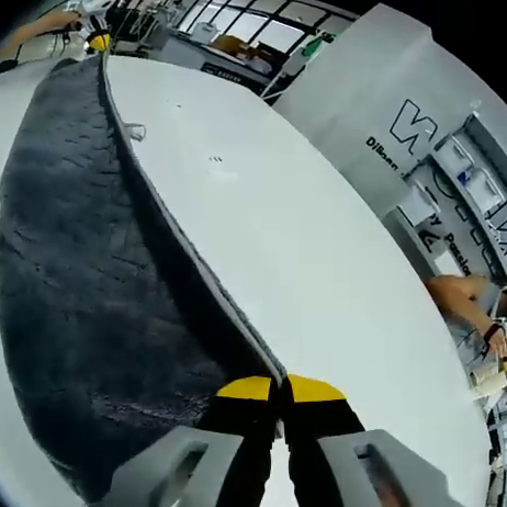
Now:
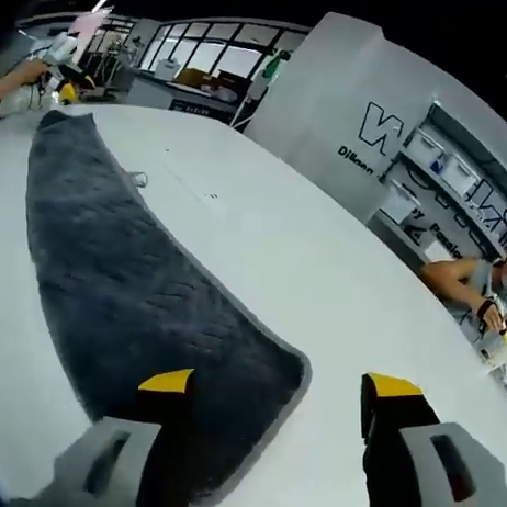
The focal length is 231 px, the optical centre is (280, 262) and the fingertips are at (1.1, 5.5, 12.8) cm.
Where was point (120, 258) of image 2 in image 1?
[83, 215]
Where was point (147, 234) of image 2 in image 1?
[123, 190]
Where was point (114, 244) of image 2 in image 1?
[82, 199]
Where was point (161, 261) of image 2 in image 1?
[130, 223]
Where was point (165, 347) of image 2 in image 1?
[103, 330]
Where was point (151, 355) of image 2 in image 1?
[87, 337]
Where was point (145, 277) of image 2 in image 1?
[105, 239]
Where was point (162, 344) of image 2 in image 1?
[101, 325]
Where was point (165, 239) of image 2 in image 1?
[142, 198]
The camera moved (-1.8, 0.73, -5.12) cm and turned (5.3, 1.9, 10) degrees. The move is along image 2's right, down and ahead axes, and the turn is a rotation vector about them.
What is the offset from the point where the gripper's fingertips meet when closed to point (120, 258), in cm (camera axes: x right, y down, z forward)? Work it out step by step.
Same point in image 1: (83, 215)
Lens distortion: too large to triangulate
Depth by eye ≈ 18.7 cm
Right of the camera ≈ -15.7 cm
Down from the camera ≈ -0.4 cm
Offset = (right, down, depth) - fingertips = (-15.7, -0.4, 18.7) - (1.1, 5.5, 12.8) = (-16.8, -5.9, 5.9) cm
If I closed now, would that point be between the fingertips? no
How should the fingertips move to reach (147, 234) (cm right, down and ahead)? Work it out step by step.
Same point in image 1: (123, 190)
Lens distortion: too large to triangulate
Depth by eye ≈ 23.1 cm
Right of the camera ≈ -15.2 cm
Down from the camera ≈ -3.3 cm
Offset = (right, down, depth) - fingertips = (-15.2, -3.3, 23.1) - (1.1, 5.5, 12.8) = (-16.3, -8.8, 10.3) cm
If I closed now, would that point be between the fingertips? no
